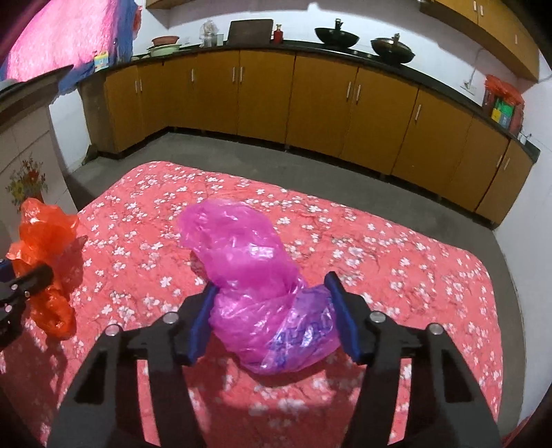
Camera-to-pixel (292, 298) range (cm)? Around 10.2 centimetres.
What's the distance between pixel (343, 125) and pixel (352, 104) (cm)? Around 15.6 centimetres.
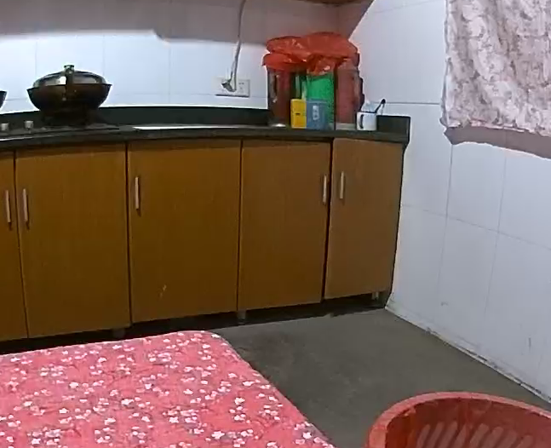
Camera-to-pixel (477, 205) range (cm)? Around 185.8 centimetres.
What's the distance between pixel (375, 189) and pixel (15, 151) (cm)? Around 139.2 centimetres.
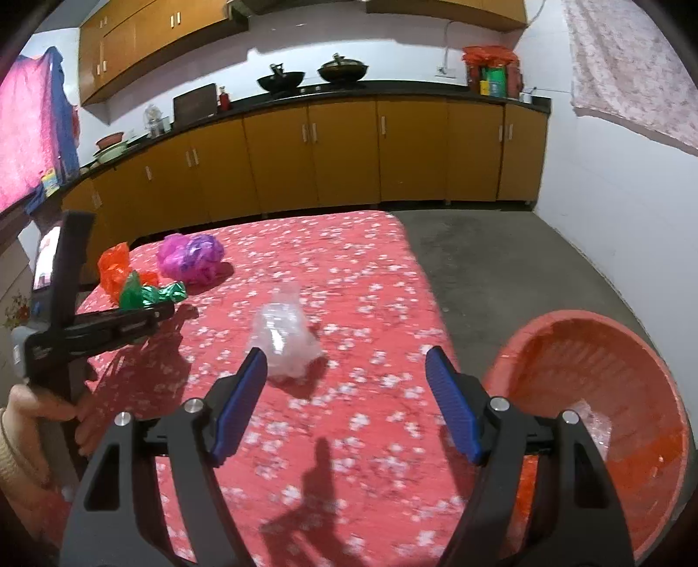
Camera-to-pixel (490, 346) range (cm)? Around 79.1 centimetres.
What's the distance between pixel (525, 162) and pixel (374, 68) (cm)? Around 123.3 centimetres.
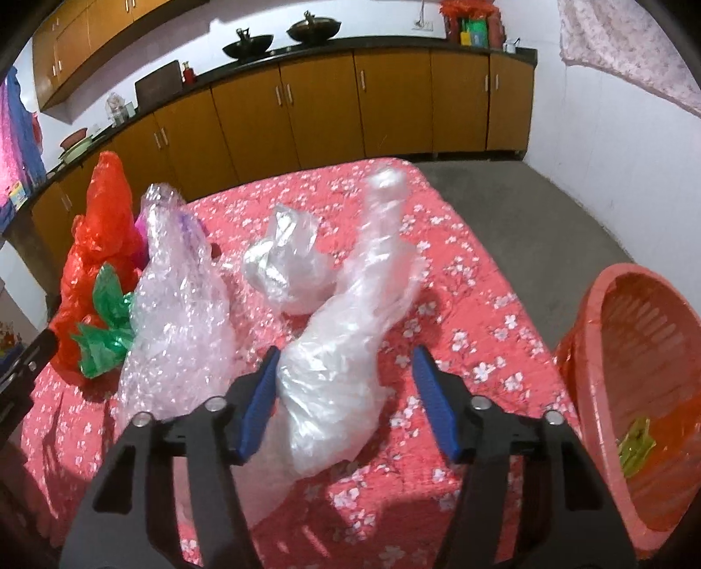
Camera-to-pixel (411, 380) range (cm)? Around 13.2 centimetres.
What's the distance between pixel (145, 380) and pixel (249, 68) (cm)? Around 147.7 centimetres.
